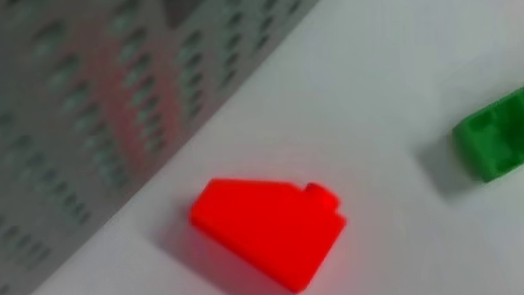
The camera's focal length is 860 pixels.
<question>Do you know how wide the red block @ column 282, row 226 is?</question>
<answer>Approx. 0.8 inches.</answer>
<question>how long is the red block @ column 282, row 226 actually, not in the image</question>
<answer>Approx. 1.2 inches.</answer>
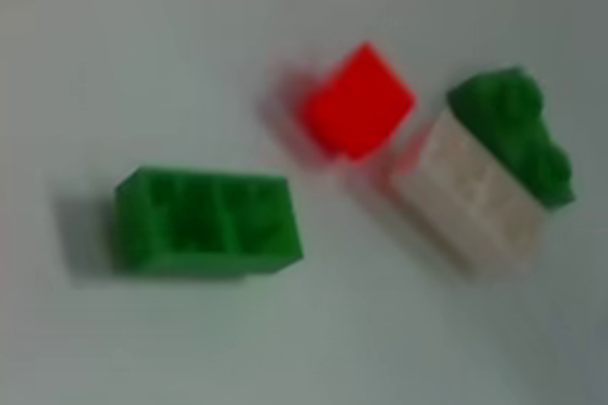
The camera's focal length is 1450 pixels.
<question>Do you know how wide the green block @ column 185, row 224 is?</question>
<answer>Approx. 0.7 inches.</answer>
